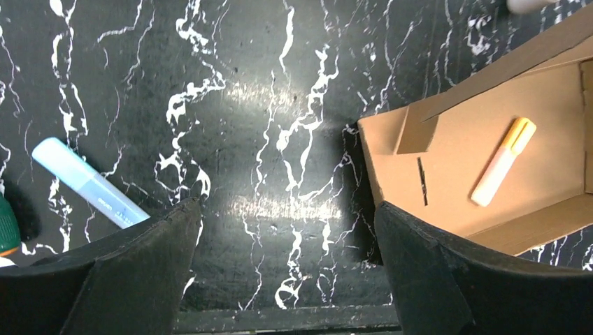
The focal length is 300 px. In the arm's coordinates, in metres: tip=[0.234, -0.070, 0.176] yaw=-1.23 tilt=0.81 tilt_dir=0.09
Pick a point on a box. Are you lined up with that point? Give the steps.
Box: pixel (548, 88)
Spot straight below the gripper: (248, 172)
Gap right in the image ≈ 0.379 m
Gap up in the image ≈ 0.097 m
Image right, in the arm's axes = (cos(yaw), sin(yaw)) = (cos(-1.23), sin(-1.23)) = (0.334, -0.942)
Image up, in the arm's axes = (-sin(yaw), cos(yaw)) = (0.942, 0.334)
Move = gap right * image right + gap up * image up = 0.379 * (0.334, -0.942) + 0.097 * (0.942, 0.334) = (0.218, -0.325) m
Target = tip + move = (0.234, -0.070) + (0.218, -0.325) = (0.452, -0.395) m
Length of the move = sqrt(0.218^2 + (-0.325)^2) = 0.391 m
Lined up (within 0.02 m)? 0.391 >= 0.02, so no
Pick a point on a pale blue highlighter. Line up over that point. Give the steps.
Pale blue highlighter: pixel (54, 155)
Spot straight below the gripper: (248, 172)
Gap right in the image ≈ -0.162 m
Gap up in the image ≈ 0.020 m
Image right, in the arm's axes = (cos(yaw), sin(yaw)) = (cos(-1.23), sin(-1.23)) = (0.334, -0.942)
Image up, in the arm's axes = (-sin(yaw), cos(yaw)) = (0.942, 0.334)
Move = gap right * image right + gap up * image up = -0.162 * (0.334, -0.942) + 0.020 * (0.942, 0.334) = (-0.035, 0.159) m
Target = tip + move = (0.234, -0.070) + (-0.035, 0.159) = (0.199, 0.089) m
Length of the move = sqrt((-0.035)^2 + 0.159^2) = 0.163 m
Already lined up (within 0.02 m)? 0.163 >= 0.02, so no
